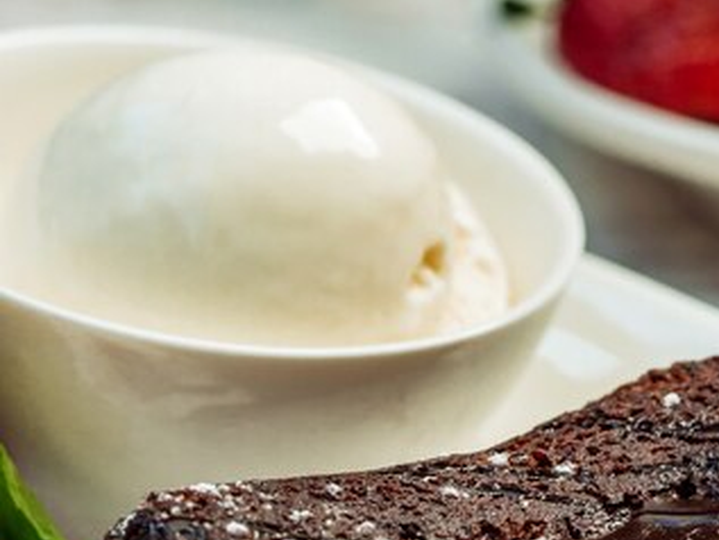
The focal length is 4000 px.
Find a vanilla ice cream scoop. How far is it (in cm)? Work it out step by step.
Position in the image: (257, 207)
Opposite edges: (35, 175), (497, 252)
Span in the image = √((497 − 35)² + (252 − 175)²) = 468 px
Physical span ≈ 5.3 cm
Distance from the camera = focal length × physical span / span in the image = 4000 × 5.3 / 468 = 45.3 cm
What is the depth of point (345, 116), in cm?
46.0
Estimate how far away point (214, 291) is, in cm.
45.0
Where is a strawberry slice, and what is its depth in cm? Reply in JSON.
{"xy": [681, 39], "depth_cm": 59.2}
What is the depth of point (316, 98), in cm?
46.1
